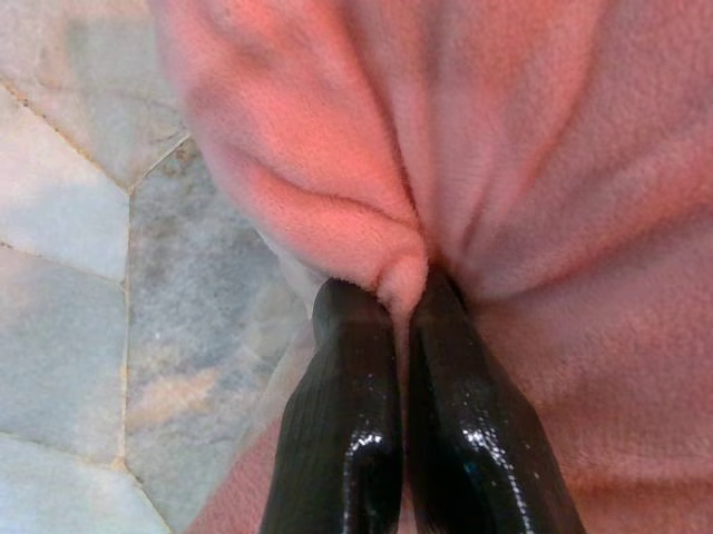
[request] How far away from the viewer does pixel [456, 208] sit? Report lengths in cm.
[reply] 8.4 cm
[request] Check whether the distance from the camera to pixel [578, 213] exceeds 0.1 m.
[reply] no
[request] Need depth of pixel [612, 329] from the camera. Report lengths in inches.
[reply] 2.8 in
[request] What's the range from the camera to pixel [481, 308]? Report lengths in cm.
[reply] 9.2 cm
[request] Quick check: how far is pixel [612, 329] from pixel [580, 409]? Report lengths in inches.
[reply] 0.6 in
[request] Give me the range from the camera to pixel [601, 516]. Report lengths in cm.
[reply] 7.4 cm
